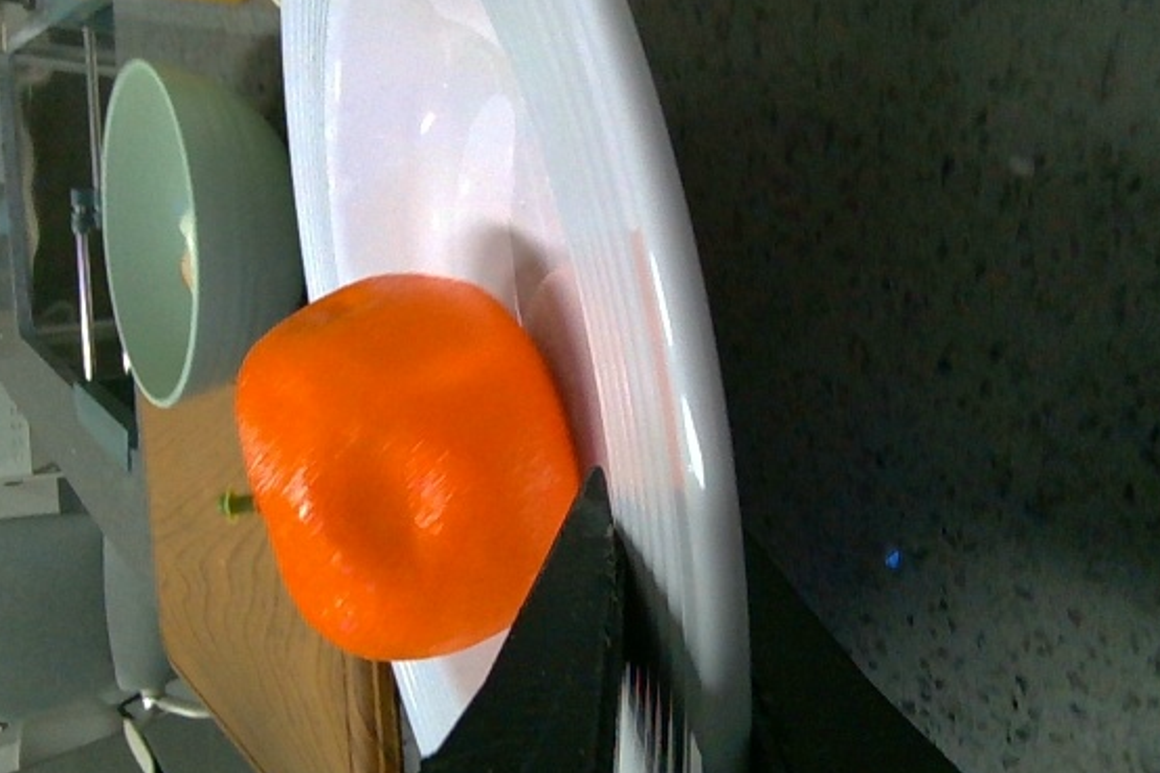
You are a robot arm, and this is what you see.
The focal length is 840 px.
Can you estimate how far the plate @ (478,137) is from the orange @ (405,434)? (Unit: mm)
62 millimeters
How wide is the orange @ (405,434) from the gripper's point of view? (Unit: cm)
5.3 centimeters
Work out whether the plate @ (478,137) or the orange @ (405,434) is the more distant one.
The plate
